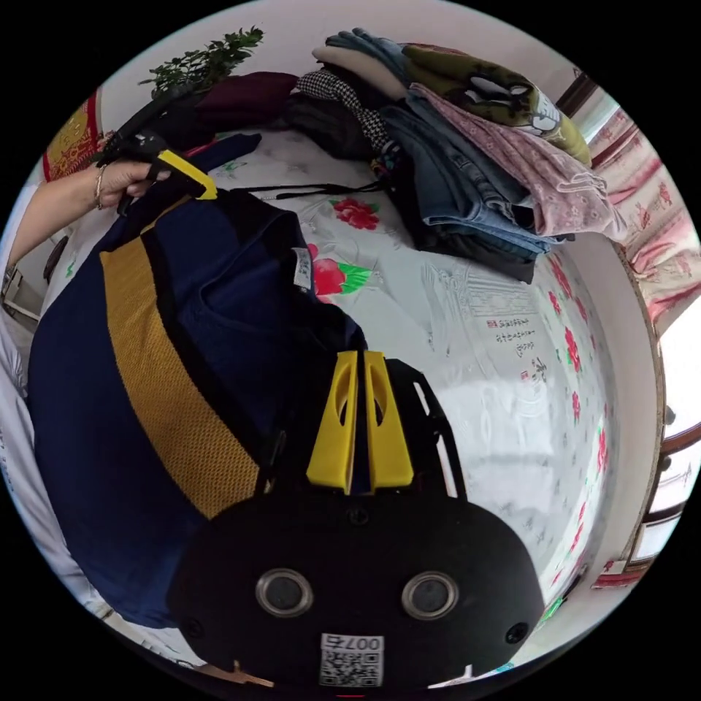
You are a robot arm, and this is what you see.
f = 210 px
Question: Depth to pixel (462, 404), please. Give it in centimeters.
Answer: 24.6 centimeters, roughly.

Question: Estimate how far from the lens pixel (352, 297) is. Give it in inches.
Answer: About 9.6 inches from the camera.

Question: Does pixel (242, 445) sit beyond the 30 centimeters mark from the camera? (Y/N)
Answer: N

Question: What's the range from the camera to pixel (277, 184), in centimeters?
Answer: Somewhere near 26.9 centimeters.

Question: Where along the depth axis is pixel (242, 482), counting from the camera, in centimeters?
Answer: The camera is 15.2 centimeters from pixel (242, 482).

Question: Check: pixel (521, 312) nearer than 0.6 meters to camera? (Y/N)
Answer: Y

